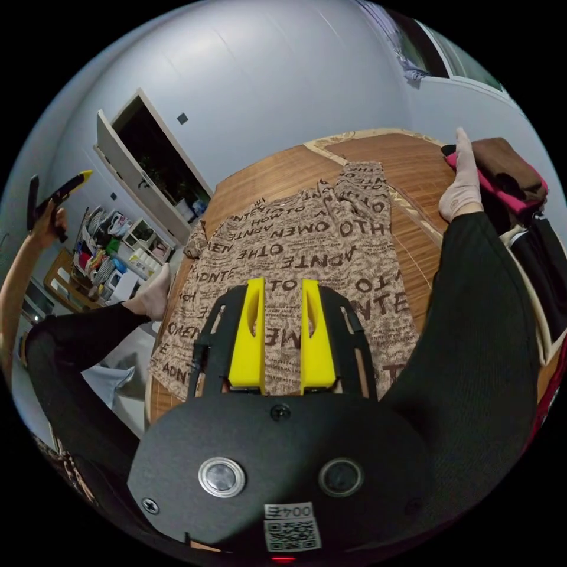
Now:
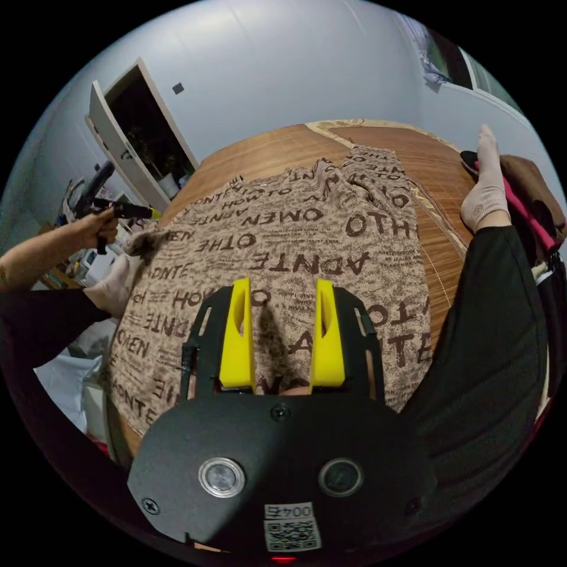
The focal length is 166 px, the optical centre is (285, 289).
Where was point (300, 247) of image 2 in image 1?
[314, 250]
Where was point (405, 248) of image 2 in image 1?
[381, 242]
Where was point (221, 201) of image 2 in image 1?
[249, 219]
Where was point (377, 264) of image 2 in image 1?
[362, 252]
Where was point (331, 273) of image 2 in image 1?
[335, 265]
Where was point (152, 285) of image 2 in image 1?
[201, 287]
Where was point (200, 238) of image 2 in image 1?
[239, 250]
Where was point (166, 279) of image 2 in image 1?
[215, 281]
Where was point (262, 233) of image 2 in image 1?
[287, 243]
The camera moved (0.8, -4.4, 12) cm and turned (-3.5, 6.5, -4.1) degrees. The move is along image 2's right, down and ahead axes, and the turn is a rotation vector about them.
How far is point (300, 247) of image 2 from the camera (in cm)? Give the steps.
In image 1: (314, 250)
Lens distortion: small
With the camera's turn undone = (314, 250) rotated by (3.5, -6.5, 4.1) degrees = (298, 241)
Shift in y = 241 - 247 = -6 px, too small to triangulate
Estimated depth ≈ 24.7 cm
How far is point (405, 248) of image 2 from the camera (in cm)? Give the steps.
In image 1: (381, 242)
Lens distortion: too large to triangulate
Estimated depth ≈ 18.7 cm
